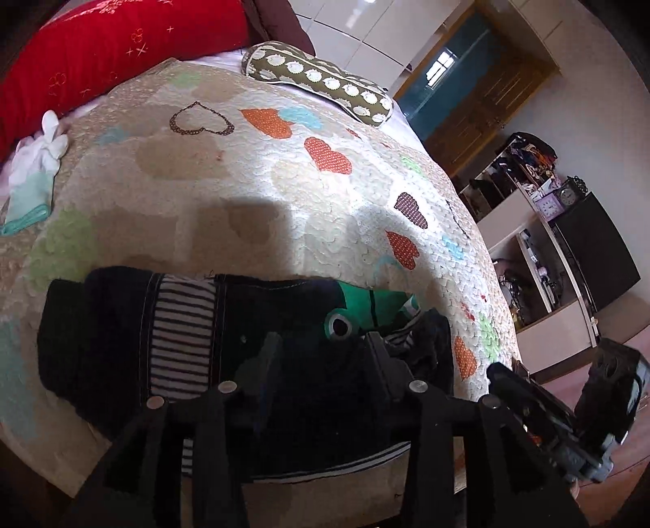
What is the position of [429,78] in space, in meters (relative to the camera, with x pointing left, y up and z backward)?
(-1.293, 2.358, -2.137)

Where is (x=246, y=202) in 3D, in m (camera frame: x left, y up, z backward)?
(0.080, 0.075, -0.247)

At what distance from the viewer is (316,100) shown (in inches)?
20.44

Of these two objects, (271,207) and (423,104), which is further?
(423,104)

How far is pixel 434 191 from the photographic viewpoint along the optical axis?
520mm

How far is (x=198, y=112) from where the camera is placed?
0.975 feet

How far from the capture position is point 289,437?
14.0cm

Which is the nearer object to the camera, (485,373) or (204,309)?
(204,309)

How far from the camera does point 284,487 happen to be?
0.447ft

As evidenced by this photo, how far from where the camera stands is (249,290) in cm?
18.0

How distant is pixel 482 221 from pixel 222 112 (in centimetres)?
186.7

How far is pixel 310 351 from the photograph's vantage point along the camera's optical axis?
7.10 inches

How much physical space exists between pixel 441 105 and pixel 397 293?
342.3cm

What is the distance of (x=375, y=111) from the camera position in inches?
20.95

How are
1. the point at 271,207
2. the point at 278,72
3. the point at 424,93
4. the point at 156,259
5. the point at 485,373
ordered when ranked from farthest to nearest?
the point at 424,93 > the point at 278,72 > the point at 485,373 > the point at 271,207 > the point at 156,259

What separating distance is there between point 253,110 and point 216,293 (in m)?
0.370

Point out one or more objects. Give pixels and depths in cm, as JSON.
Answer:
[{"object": "heart-patterned quilt", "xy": [284, 183], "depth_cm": 29.1}]

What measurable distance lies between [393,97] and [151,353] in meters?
2.953
